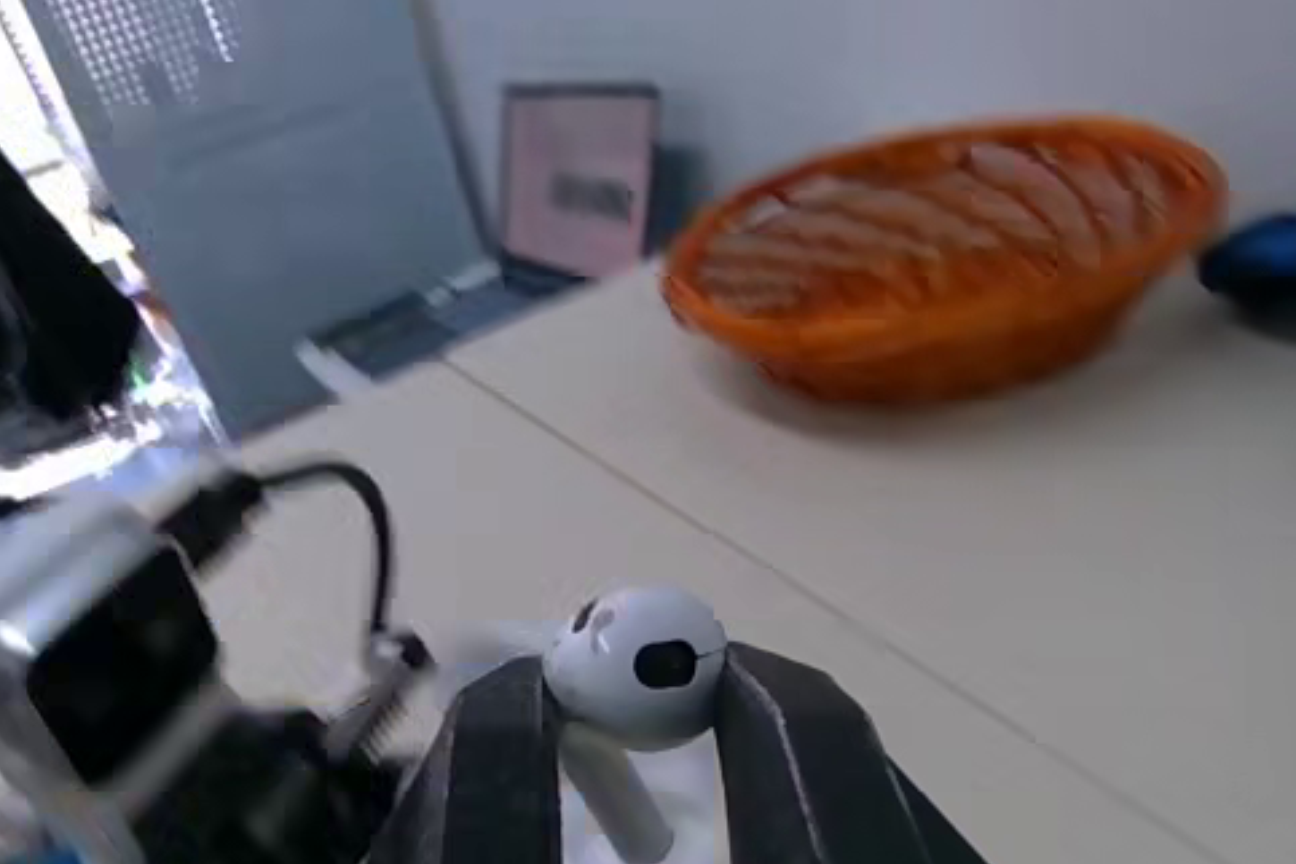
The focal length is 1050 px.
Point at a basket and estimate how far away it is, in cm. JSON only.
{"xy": [961, 261], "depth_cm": 61.2}
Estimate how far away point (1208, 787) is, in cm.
31.8
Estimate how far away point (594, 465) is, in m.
0.561
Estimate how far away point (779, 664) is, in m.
0.090
